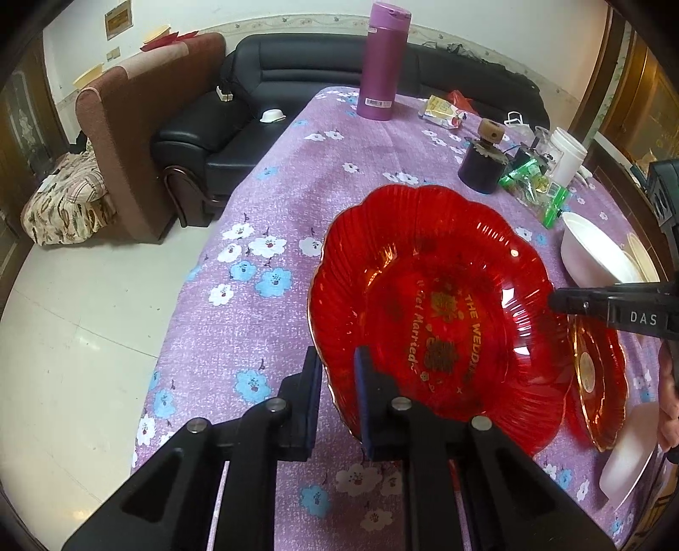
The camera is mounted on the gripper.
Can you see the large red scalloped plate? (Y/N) Y.
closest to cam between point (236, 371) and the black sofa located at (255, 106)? point (236, 371)
